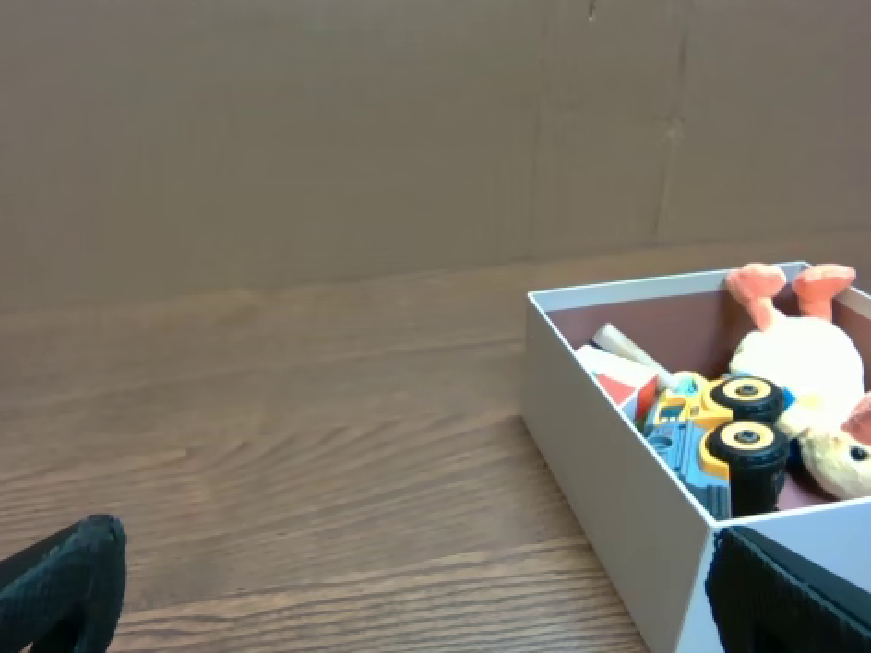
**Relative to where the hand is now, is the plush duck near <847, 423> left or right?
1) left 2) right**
2

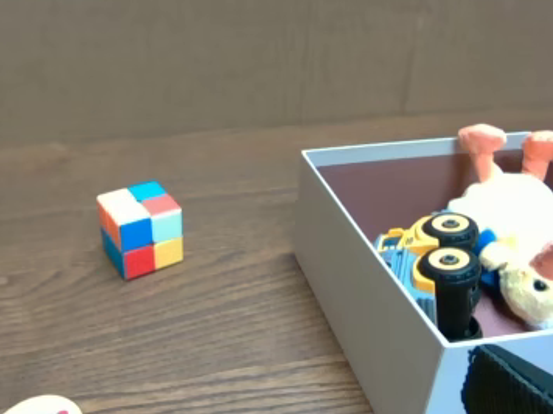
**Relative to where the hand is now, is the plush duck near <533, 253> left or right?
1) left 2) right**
2

